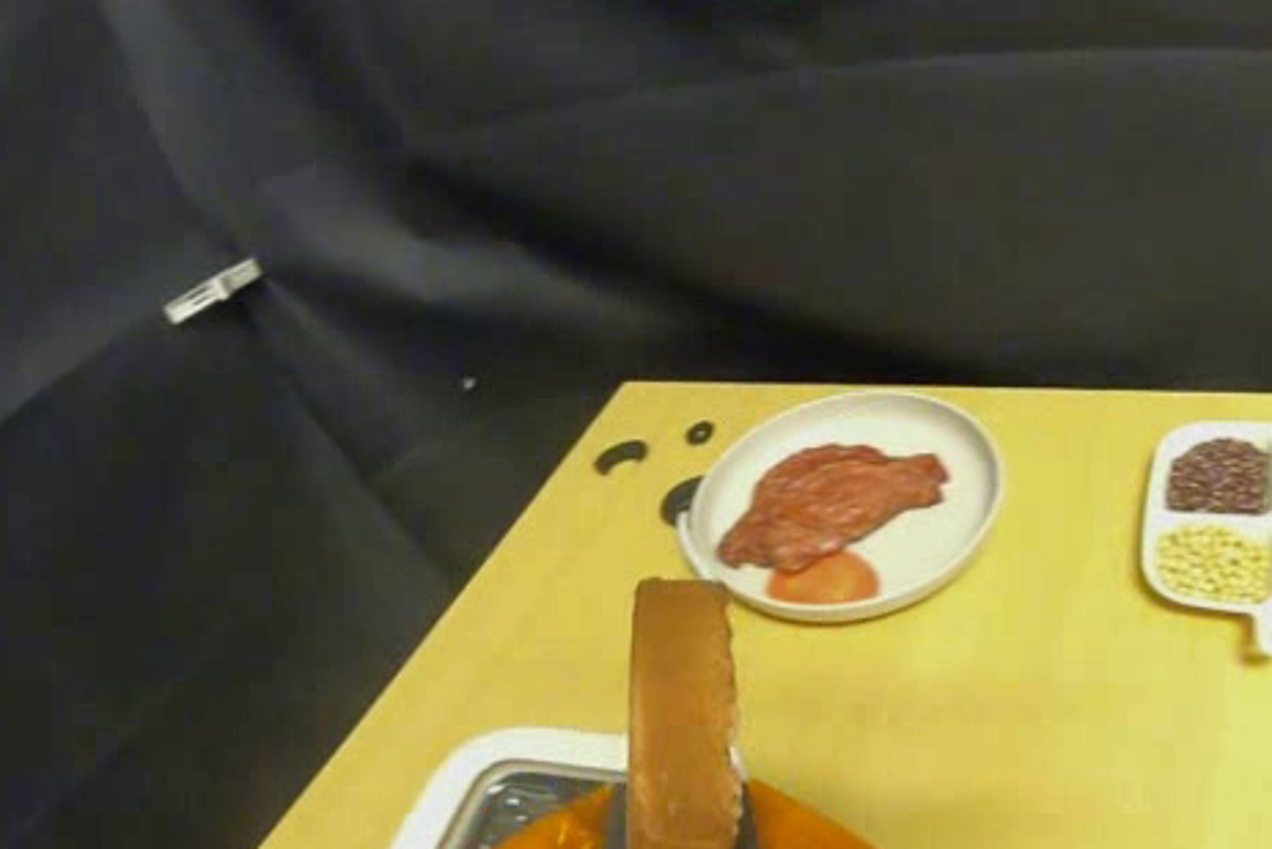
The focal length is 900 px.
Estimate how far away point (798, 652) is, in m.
0.503
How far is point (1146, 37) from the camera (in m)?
0.458
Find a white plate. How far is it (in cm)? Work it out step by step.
Position in the image: (894, 419)
Edge pixels: (689, 560), (999, 457)
Size in pixels = √((999 − 689)² + (560 − 457)²) = 327 px
Physical size ≈ 21.8 cm
Distance from the camera = focal length × physical size ÷ size in pixels = 900 × 21.8 ÷ 327 = 60.0 cm
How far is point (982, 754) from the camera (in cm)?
40.4
